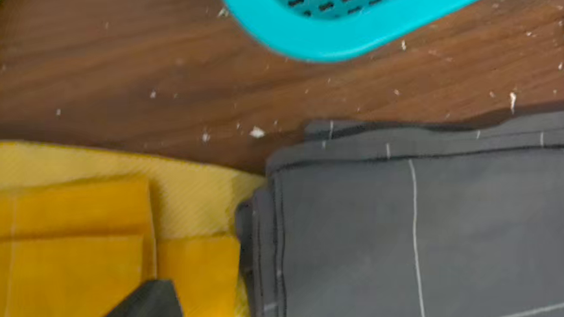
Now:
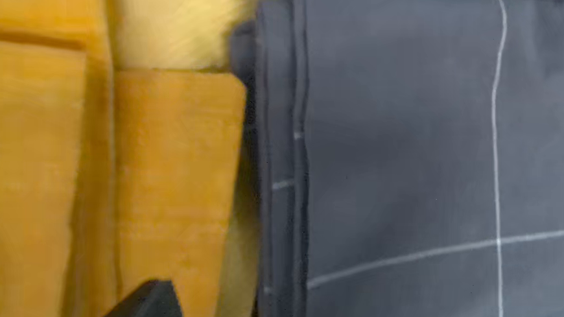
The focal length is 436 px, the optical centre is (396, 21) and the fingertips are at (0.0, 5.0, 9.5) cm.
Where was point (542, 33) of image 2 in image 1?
[441, 181]
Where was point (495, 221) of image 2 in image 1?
out of view
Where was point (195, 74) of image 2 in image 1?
[209, 238]
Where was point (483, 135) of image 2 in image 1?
[407, 258]
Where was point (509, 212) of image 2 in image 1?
[431, 312]
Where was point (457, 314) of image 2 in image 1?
out of view
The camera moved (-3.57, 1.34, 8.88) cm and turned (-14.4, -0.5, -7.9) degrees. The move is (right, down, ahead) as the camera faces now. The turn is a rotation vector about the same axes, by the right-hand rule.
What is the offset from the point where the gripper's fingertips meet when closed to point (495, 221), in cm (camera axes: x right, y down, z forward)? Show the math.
In image 1: out of view, so can't triangulate
Estimated depth ≈ 13.3 cm
Right of the camera ≈ 3.0 cm
Down from the camera ≈ 5.7 cm
Offset = (right, down, depth) - fingertips = (3.0, 5.7, 13.3) - (0.0, 5.0, 9.5) = (3.0, 0.7, 3.8) cm
Between the fingers? no
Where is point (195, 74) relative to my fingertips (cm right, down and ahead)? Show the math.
In image 1: (209, 238)
Lens distortion: small, but non-square pixels can throw off triangulation
Estimated depth ≈ 12.0 cm
Right of the camera = (x - centre x) * depth / focal length = (195 - 396) * 12.0 / 436 = -5.5 cm
Down from the camera = (y - centre y) * depth / focal length = (74 - 21) * 12.0 / 436 = 1.5 cm
Offset = (right, down, depth) - fingertips = (-5.5, 1.5, 12.0) - (0.0, 5.0, 9.5) = (-5.5, -3.5, 2.5) cm
Between the fingers? no
